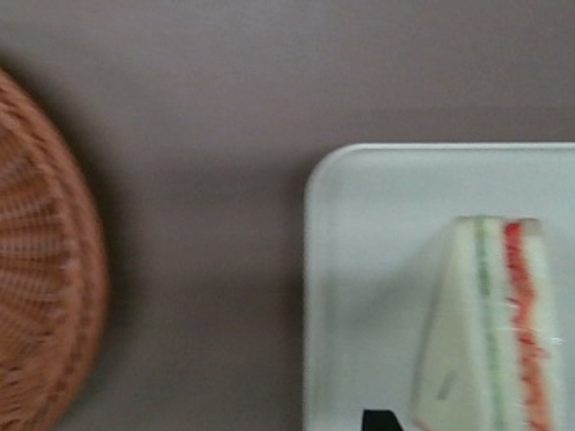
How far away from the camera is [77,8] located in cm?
37.3

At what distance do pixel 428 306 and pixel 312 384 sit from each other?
0.298ft

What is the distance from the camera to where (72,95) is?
384 millimetres

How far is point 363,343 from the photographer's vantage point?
0.42 meters

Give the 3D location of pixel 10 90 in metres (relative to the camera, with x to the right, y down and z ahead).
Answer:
(-0.148, -0.067, 0.326)

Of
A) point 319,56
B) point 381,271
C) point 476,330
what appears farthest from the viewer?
point 381,271

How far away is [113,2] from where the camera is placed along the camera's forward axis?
0.37 m

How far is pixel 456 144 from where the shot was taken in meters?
0.38

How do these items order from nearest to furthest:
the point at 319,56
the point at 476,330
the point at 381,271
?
the point at 476,330
the point at 319,56
the point at 381,271

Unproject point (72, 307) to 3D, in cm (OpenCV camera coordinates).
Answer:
(-12.6, 5.4, 36.2)

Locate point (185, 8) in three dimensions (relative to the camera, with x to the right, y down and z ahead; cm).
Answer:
(-6.1, -12.3, 37.3)

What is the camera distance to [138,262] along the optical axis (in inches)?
16.05

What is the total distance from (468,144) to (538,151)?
0.139 ft

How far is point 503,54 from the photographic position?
378 mm

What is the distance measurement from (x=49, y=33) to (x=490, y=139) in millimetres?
274

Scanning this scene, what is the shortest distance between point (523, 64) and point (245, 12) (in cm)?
16.4

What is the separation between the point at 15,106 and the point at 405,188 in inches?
9.10

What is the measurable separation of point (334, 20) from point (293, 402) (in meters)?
0.25

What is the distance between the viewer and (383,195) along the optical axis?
0.40 metres

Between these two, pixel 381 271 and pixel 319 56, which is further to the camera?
pixel 381 271

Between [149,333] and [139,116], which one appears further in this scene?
[149,333]

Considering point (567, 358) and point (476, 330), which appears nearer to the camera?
point (476, 330)

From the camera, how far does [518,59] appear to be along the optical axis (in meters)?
0.38
